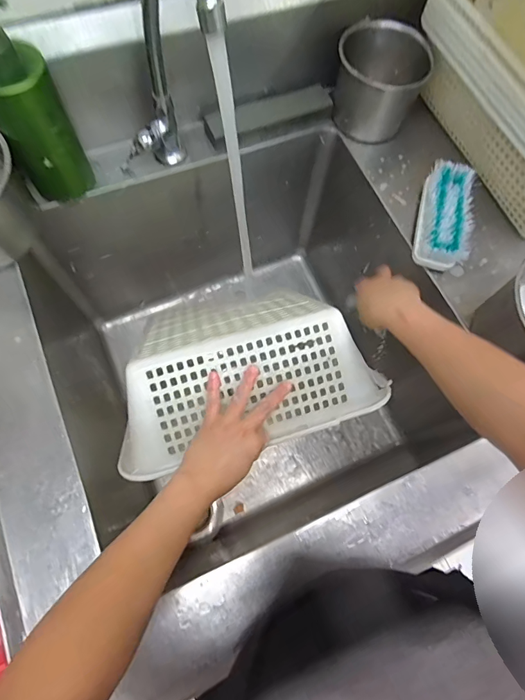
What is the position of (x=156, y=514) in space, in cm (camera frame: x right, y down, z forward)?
(-9.4, 14.6, 35.2)

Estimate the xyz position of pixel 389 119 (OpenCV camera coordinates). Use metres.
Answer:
(0.193, -0.350, 0.602)

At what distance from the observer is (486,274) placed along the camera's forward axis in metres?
0.572

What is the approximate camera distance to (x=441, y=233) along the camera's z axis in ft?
1.725

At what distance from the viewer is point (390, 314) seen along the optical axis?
1.500ft

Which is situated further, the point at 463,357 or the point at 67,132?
the point at 67,132

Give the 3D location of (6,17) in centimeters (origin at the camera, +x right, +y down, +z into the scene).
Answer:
(-28.5, -37.1, 44.2)

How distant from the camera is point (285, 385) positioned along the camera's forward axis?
452 mm

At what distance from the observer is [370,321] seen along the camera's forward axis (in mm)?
489

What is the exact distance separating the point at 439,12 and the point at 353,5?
120 mm

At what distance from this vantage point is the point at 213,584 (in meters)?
0.414

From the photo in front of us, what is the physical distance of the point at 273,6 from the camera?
0.539 metres

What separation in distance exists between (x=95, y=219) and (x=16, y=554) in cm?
49.6

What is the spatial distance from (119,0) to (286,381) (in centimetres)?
48.4

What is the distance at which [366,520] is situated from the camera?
44.0 cm

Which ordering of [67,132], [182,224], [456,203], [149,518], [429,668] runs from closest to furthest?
[429,668]
[149,518]
[67,132]
[456,203]
[182,224]

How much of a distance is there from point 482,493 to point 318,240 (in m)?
0.588

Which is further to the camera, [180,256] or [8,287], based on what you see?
[180,256]

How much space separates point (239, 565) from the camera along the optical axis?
42.5cm

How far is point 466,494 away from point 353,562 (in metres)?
0.156

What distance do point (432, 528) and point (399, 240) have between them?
39.2cm

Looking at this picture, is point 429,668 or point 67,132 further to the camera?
point 67,132

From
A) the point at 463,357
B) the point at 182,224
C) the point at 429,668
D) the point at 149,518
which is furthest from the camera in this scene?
the point at 182,224
